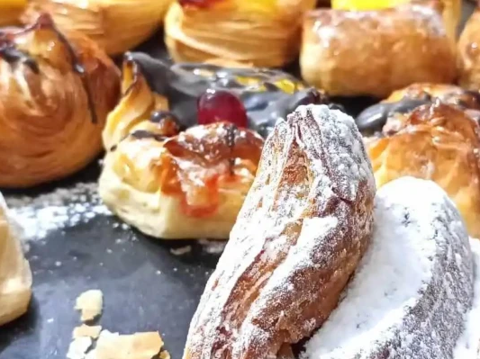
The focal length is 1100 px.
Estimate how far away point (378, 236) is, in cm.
28.7
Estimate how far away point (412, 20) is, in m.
0.444
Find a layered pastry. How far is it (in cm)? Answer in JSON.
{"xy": [289, 240], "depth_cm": 27.5}
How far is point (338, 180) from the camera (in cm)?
27.8
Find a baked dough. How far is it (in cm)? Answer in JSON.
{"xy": [376, 49], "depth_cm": 43.9}
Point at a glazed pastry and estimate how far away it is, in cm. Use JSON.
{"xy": [173, 167], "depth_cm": 37.4}
